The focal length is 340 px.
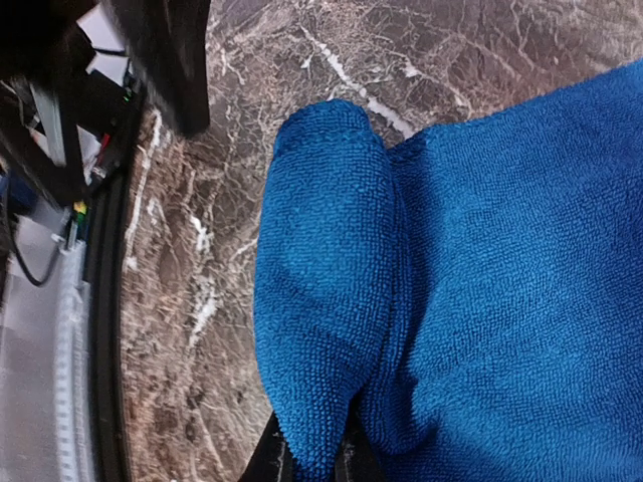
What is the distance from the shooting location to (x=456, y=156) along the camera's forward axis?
0.348 ft

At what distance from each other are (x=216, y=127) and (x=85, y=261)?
0.18m

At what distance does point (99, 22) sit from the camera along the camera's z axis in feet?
1.31

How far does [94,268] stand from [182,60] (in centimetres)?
23.1

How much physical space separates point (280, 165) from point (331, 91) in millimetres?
84

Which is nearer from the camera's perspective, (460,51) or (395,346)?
(395,346)

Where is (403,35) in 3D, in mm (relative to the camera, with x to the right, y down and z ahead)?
(48, -108, 154)

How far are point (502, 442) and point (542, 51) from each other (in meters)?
0.15

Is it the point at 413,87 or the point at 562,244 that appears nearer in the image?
the point at 562,244

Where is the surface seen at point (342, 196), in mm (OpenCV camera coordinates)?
(8, -12, 92)

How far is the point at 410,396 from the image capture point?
8.5cm

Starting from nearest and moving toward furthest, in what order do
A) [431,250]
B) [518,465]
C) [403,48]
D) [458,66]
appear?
[518,465] < [431,250] < [458,66] < [403,48]

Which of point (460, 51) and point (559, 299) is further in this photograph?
point (460, 51)

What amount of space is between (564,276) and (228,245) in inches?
5.57

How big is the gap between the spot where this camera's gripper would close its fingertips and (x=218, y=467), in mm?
69

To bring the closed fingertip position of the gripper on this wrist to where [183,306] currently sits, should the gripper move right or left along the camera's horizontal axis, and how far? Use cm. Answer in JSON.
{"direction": "left", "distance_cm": 6.7}

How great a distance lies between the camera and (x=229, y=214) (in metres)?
0.17

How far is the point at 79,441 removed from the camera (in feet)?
0.60

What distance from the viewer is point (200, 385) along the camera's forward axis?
14.5 centimetres

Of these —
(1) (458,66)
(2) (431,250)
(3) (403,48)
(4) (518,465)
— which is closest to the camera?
(4) (518,465)

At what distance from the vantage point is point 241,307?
14.7cm

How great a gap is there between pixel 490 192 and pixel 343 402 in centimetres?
7.3

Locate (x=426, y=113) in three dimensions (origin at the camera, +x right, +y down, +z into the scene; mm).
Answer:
(47, -53, 131)

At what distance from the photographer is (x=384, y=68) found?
15.3cm

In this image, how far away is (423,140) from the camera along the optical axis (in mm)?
116

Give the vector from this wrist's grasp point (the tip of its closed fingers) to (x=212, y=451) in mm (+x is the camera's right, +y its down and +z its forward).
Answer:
(-44, 41, 35)

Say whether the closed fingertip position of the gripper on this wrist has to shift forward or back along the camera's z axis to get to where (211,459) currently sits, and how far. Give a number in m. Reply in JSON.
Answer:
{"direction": "forward", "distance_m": 0.034}
